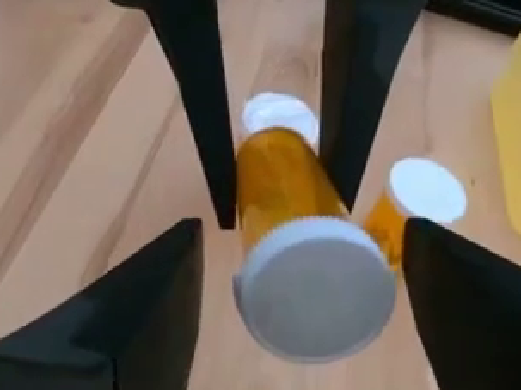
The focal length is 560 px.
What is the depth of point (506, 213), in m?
0.40
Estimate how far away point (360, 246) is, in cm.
9.2
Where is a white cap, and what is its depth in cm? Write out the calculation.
Location: (317, 277)
Endpoints: (250, 329), (378, 252)
Size in pixels = sqrt((378 - 250)**2 + (329 - 252)**2) = 149 px
Actual size ~ 2.5 cm
Depth = focal length * actual size / size in pixels = 560 * 2.5 / 149 = 9.4 cm
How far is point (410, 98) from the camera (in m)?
0.46
